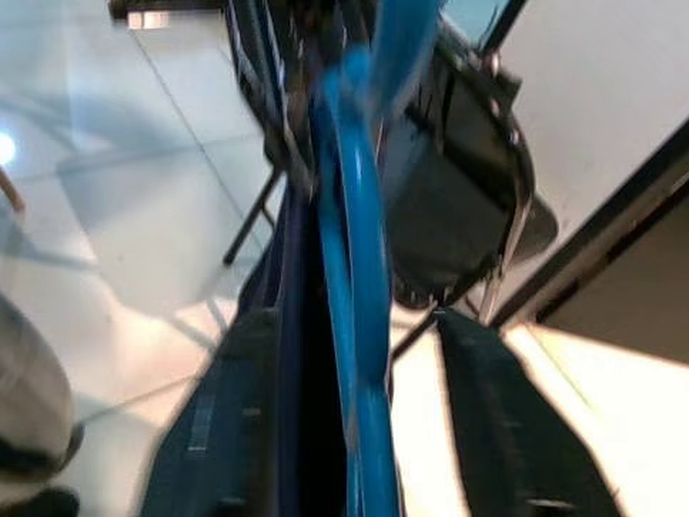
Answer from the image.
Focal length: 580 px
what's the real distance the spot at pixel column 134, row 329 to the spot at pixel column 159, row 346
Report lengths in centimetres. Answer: 5.8 centimetres
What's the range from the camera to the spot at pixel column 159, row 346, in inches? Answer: 40.8 inches
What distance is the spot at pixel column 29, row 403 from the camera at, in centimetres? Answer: 52.2 centimetres
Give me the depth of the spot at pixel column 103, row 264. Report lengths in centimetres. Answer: 109.9 centimetres
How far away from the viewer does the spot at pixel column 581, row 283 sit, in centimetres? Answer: 112.4 centimetres
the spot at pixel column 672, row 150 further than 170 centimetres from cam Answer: no
